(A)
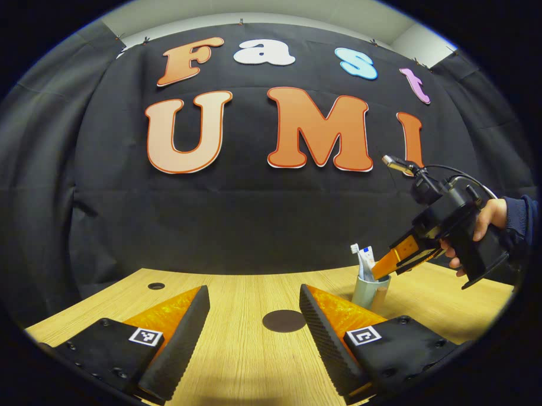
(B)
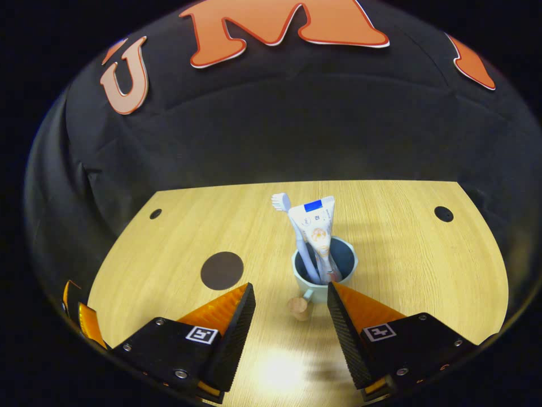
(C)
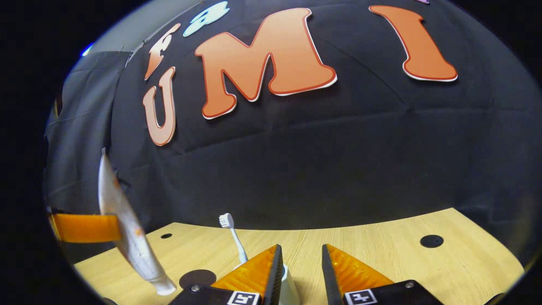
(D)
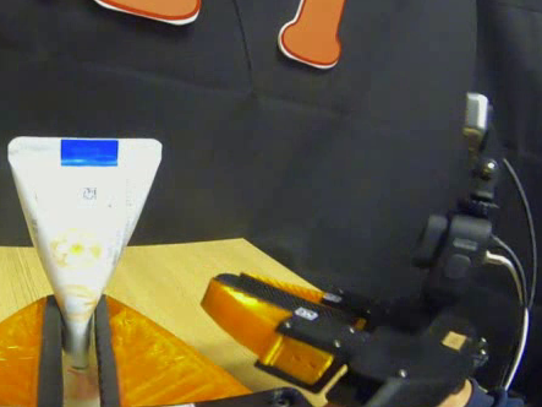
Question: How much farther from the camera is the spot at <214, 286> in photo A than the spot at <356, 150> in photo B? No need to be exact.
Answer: 159 mm

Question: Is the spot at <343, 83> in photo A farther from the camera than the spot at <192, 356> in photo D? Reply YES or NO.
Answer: YES

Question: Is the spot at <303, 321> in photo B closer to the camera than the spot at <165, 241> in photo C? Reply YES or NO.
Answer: YES

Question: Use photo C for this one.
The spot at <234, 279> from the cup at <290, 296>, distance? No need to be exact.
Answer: 124 mm

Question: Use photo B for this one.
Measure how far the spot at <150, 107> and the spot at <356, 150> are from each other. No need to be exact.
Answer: 545 mm

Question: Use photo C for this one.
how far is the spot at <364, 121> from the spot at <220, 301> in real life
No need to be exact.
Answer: 393 mm

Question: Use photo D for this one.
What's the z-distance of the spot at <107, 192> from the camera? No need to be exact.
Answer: 122 mm

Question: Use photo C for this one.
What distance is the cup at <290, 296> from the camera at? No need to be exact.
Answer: 142 mm

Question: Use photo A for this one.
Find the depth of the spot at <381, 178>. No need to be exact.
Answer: 650 mm

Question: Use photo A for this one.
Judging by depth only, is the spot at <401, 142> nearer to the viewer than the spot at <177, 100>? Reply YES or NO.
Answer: NO

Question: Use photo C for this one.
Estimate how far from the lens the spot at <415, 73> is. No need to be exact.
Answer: 266 mm

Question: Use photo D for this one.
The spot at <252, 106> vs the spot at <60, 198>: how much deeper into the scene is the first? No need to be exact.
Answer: 544 mm

